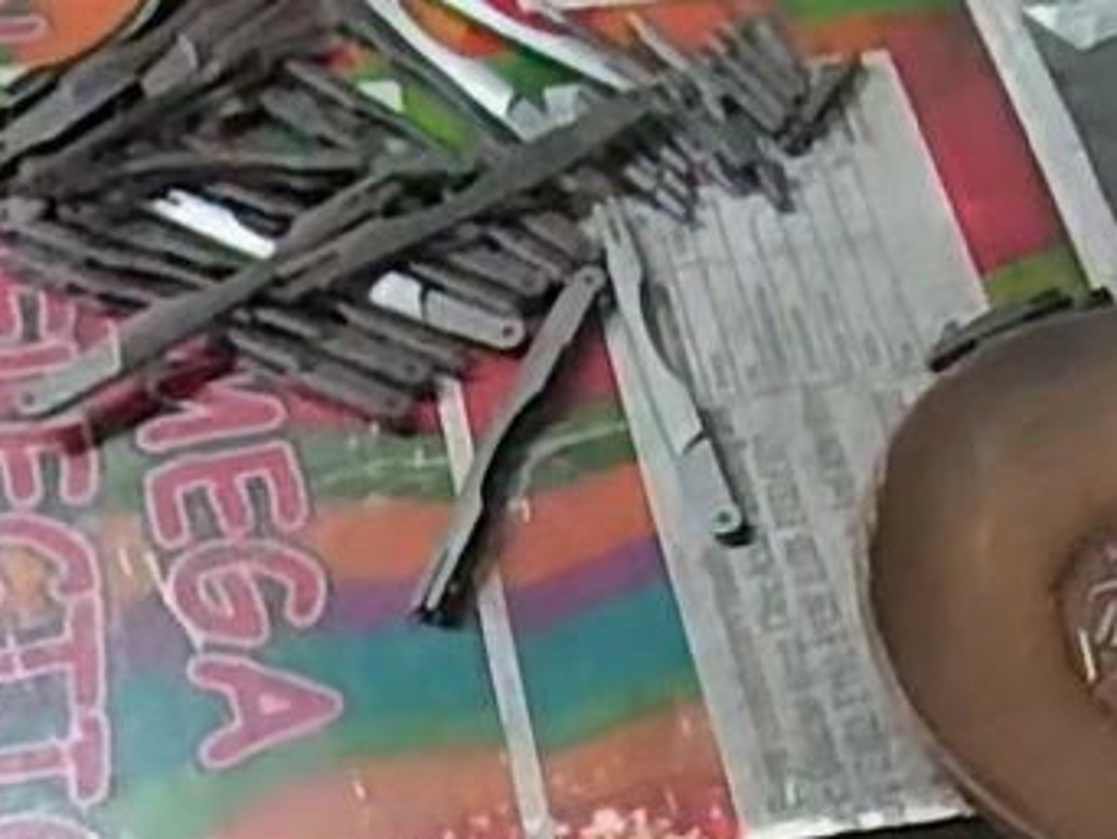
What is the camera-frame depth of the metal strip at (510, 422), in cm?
33.1
